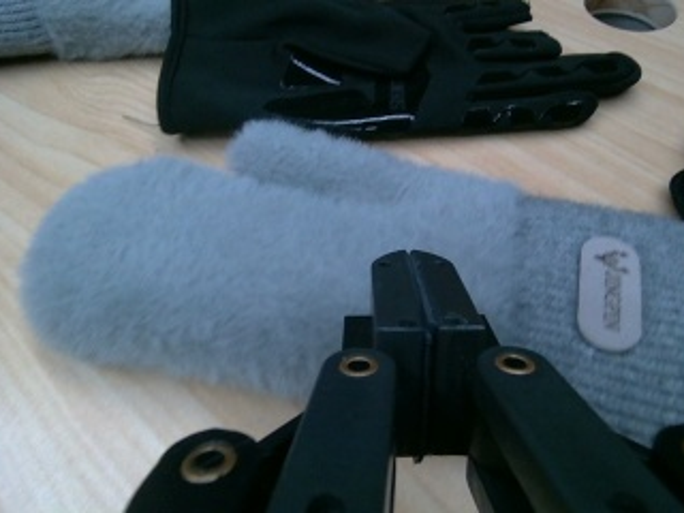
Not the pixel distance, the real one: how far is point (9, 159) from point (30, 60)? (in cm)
7.7 centimetres
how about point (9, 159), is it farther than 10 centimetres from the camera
Yes
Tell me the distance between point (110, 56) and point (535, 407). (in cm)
27.5 centimetres
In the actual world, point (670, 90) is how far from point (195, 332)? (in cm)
24.0 centimetres
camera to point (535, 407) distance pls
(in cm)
6.0 centimetres
